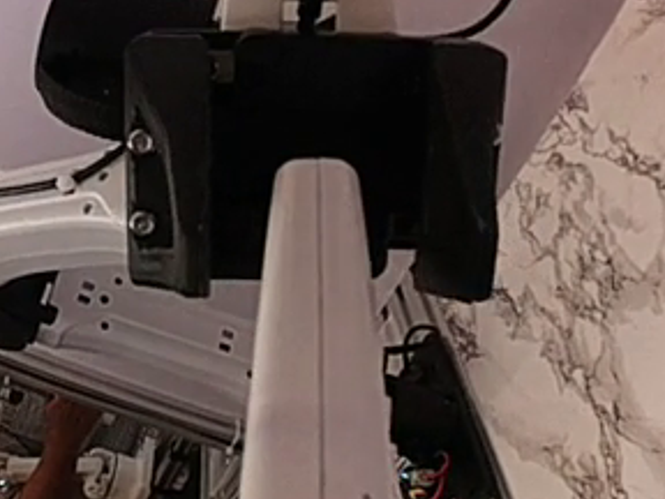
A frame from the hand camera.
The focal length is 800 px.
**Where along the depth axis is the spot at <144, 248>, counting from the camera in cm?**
20.2

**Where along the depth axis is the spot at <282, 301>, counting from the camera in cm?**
10.8

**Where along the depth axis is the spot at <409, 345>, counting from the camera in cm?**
75.2

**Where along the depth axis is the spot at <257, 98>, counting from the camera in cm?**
20.3

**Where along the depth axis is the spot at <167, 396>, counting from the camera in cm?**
87.1

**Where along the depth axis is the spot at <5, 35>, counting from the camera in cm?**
67.1

